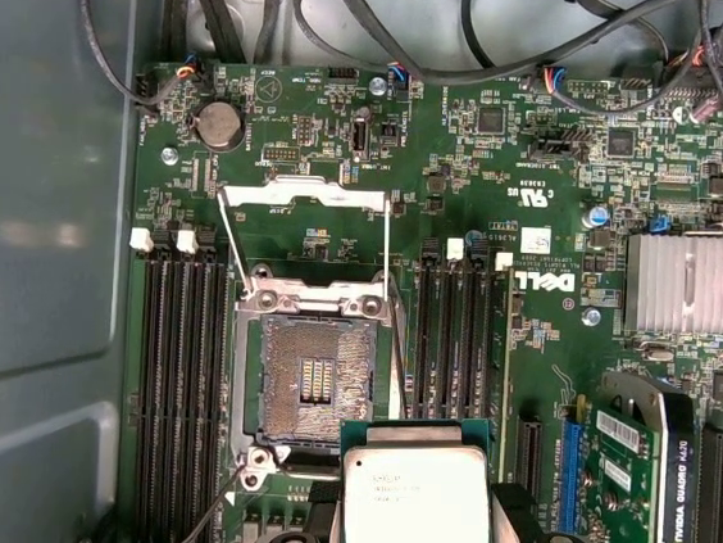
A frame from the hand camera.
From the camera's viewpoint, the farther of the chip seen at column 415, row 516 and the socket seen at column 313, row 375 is the socket.
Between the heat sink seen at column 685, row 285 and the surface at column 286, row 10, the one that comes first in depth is the heat sink seen at column 685, row 285.
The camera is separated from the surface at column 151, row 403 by 0.233 m.
